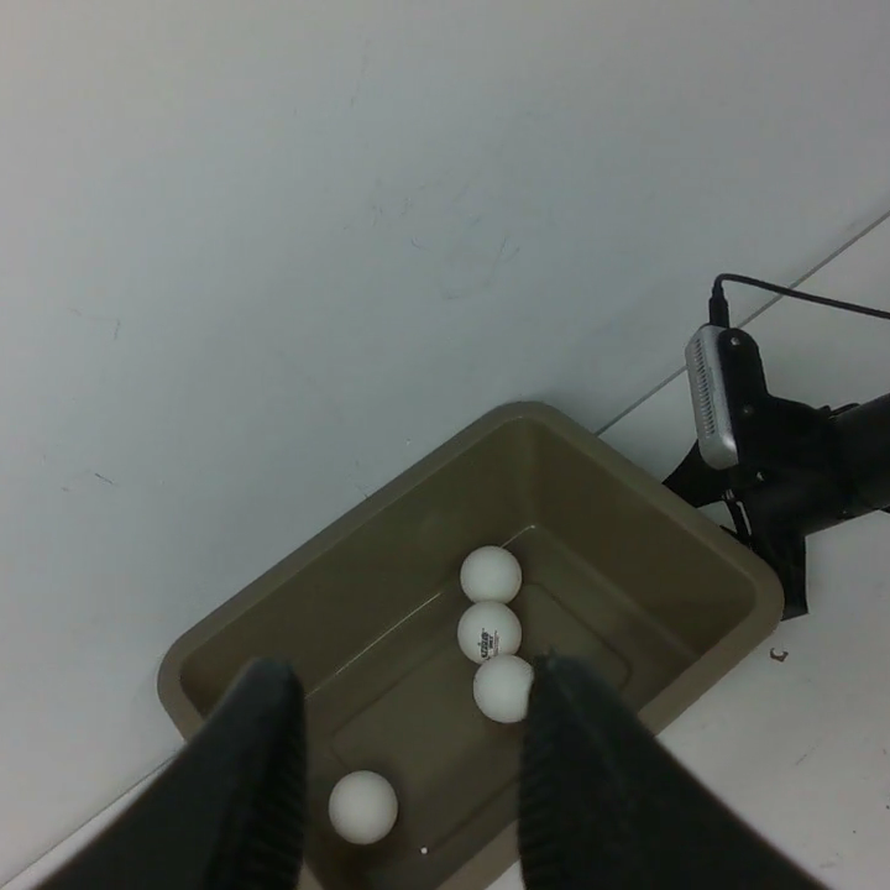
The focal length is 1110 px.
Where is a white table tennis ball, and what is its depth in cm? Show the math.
Pixel: (364, 805)
Opposite edges: (363, 770), (363, 844)
Size in the image = 844 − 770 = 74 px
True size ≈ 4.0 cm
Distance = focal length × true size ÷ size in the image = 1110 × 4.0 ÷ 74 = 60.0 cm
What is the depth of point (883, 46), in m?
0.770
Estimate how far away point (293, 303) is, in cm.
56.4
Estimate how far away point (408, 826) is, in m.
0.646
